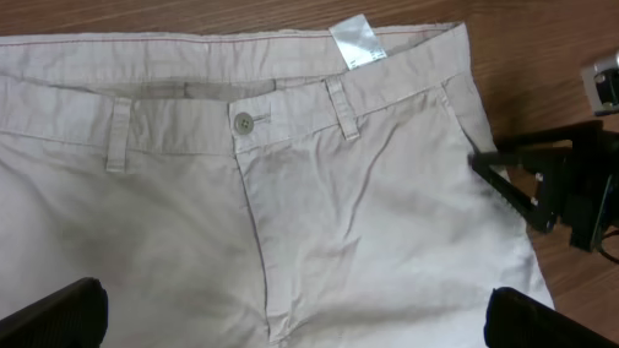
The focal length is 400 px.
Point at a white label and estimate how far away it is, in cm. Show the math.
Position in the image: (362, 49)
Opposite edges: (347, 20), (368, 63)
Apparent span = √((368 − 347)² + (63 − 20)²) = 48 px
Actual span ≈ 4.1 cm
Distance = focal length × actual span / apparent span = 400 × 4.1 / 48 = 34.2 cm
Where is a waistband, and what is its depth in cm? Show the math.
Position in the image: (43, 86)
Opposite edges: (186, 35), (189, 154)
Apparent span = √((189 − 186)² + (154 − 35)²) = 119 px
Actual span ≈ 9.4 cm
Distance = focal length × actual span / apparent span = 400 × 9.4 / 119 = 31.6 cm
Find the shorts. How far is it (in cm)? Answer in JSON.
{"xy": [228, 175], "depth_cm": 32.2}
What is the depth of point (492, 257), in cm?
37.8
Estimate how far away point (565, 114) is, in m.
0.398
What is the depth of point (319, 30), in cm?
33.9
